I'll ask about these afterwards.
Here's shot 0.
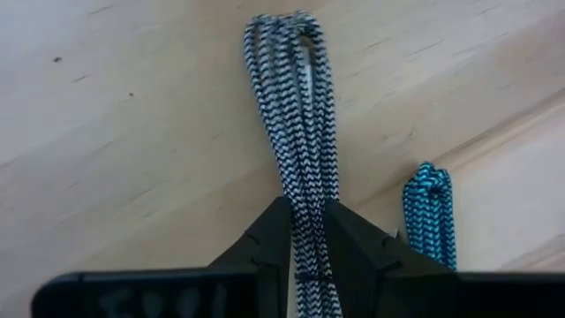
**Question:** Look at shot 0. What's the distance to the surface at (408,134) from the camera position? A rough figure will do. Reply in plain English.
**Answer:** The range from the camera to the surface at (408,134) is 4 in.

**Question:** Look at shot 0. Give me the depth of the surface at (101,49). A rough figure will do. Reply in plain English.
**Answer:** Seen from the camera, the surface at (101,49) lies at a depth of 4 in.

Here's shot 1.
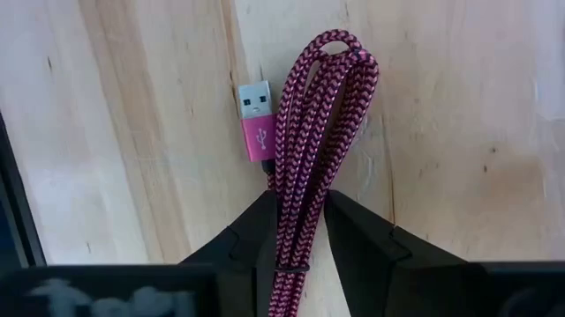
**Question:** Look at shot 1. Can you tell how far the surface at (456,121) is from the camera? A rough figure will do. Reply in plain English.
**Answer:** Seen from the camera, the surface at (456,121) lies at a depth of 3 in.

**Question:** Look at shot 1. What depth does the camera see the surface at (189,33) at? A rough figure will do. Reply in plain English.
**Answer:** The camera's distance to the surface at (189,33) comes out to 4 in.

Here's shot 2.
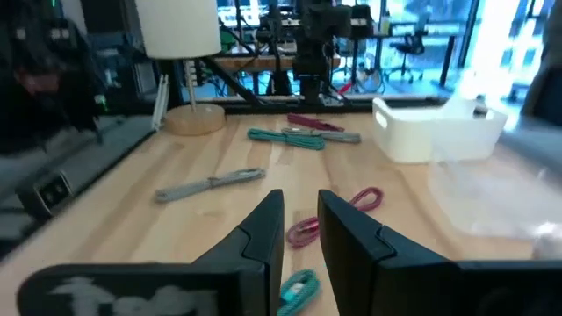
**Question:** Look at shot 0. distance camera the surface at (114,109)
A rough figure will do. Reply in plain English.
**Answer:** The surface at (114,109) is at a depth of 4 in.

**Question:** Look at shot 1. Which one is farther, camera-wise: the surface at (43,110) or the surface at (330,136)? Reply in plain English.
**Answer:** Checking the surface at (43,110) against the surface at (330,136), the farther from the camera turns out to be the surface at (43,110).

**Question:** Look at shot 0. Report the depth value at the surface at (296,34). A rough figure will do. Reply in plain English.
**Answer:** From the lens, the surface at (296,34) is about 4 in away.

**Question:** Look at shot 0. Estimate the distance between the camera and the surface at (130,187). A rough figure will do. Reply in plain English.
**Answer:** The surface at (130,187) appears at a camera distance of 4 in.

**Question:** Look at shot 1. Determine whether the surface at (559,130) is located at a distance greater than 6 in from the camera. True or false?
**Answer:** False.

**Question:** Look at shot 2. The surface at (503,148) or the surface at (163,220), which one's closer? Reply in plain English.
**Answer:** Looking at the surface at (163,220) and the surface at (503,148), what sits nearer the lens is the surface at (163,220).

